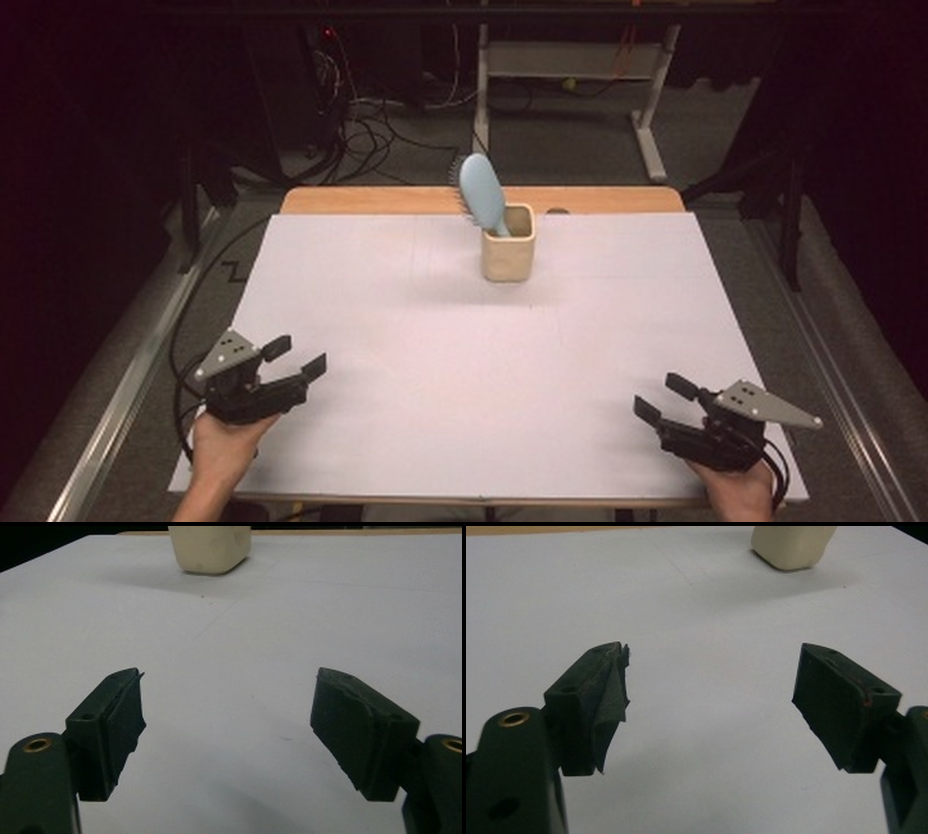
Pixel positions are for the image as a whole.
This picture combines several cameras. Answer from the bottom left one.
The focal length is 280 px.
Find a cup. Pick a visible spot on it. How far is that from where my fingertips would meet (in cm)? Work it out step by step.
Where the fingertips would meet: pixel (226, 696), depth ≈ 11.2 cm
Cup: pixel (210, 547), depth ≈ 31.2 cm
Ahead = object depth − fingertip depth = 31.2 − 11.2 = 20.0 cm
Right of the fingertips ≈ -0.3 cm
Down from the fingertips ≈ -15.5 cm
Straight-line distance = √(ahead² + right² + down²) = √(20.0² + (-0.3)² + (-15.5)²) = 25.3 cm
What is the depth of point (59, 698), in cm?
21.2
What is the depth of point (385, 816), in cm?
11.7
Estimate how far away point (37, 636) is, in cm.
29.7
